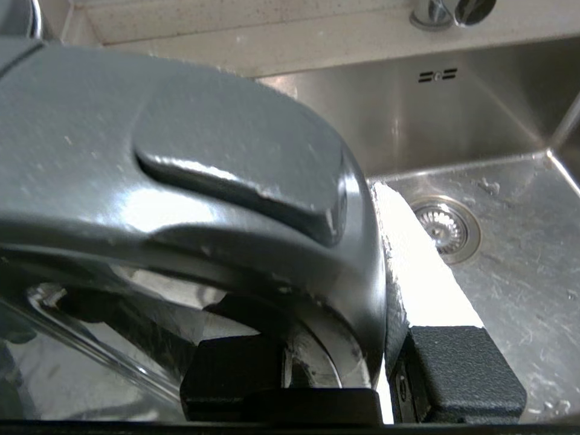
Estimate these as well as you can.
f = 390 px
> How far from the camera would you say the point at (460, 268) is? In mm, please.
533 mm
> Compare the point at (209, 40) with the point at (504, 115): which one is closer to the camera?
The point at (209, 40)
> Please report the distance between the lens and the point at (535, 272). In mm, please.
528 mm
